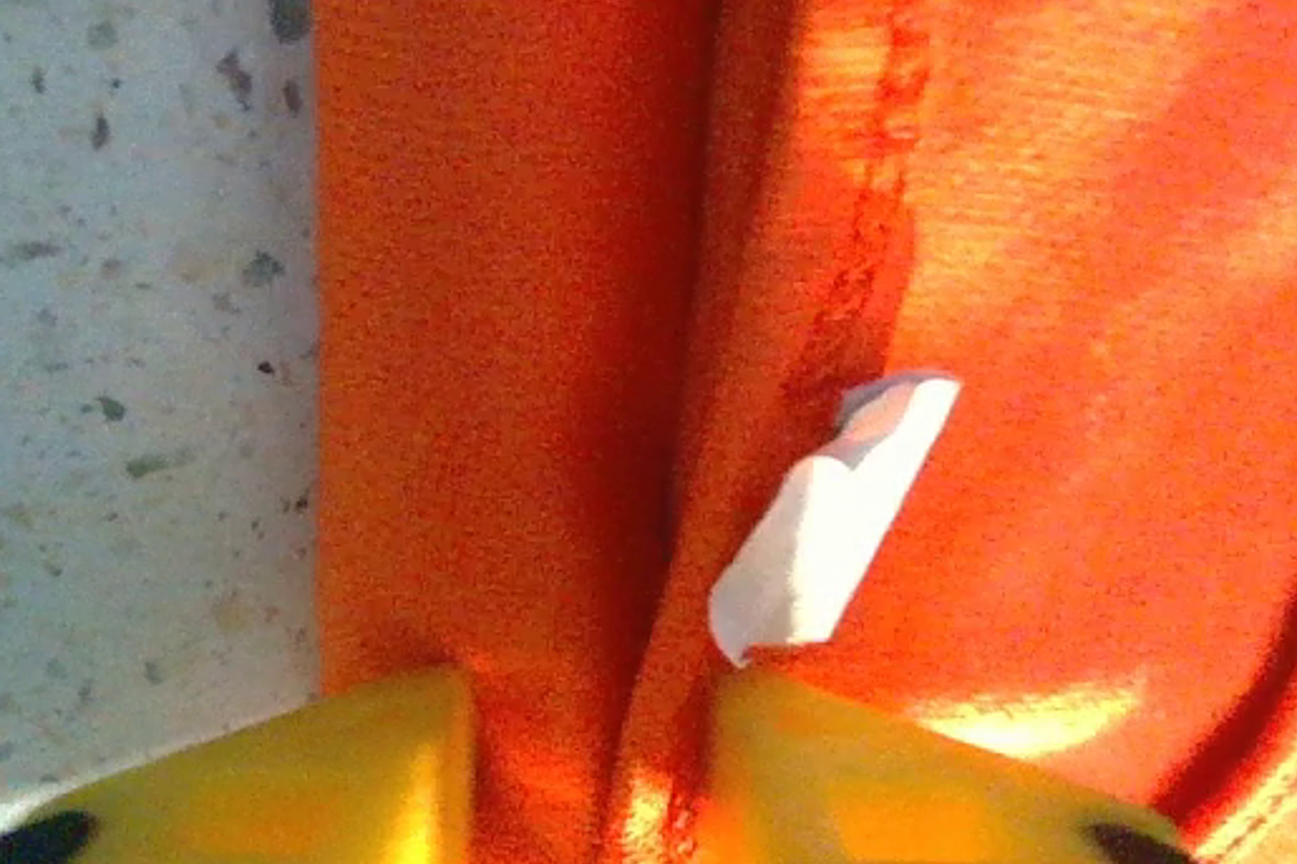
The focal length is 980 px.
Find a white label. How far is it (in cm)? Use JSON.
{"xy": [827, 550], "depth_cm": 8.5}
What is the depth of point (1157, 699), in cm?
13.1
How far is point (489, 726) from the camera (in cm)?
9.1
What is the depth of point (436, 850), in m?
0.075
